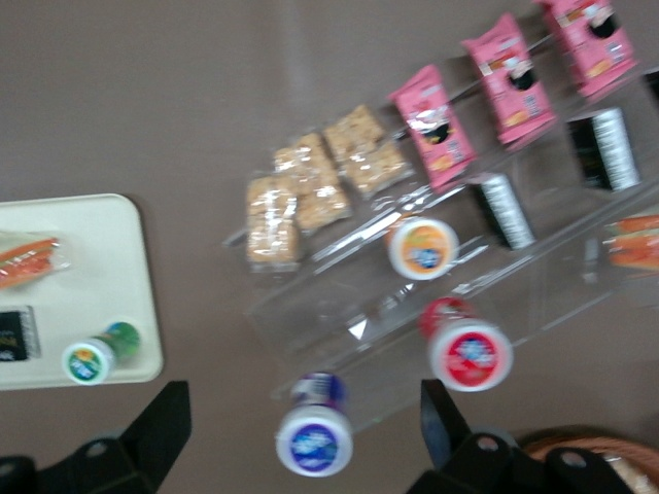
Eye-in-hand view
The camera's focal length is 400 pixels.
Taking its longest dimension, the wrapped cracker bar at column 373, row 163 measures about 100 mm.
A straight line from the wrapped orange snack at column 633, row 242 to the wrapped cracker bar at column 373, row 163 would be 259 mm long.
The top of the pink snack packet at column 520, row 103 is 67 mm above the tabletop.
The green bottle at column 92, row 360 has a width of 50 mm.
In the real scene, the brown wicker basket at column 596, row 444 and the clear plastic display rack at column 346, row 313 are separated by 363 mm, point to point.
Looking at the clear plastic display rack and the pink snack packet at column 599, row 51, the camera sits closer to the pink snack packet.
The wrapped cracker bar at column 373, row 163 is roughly 63 mm across.
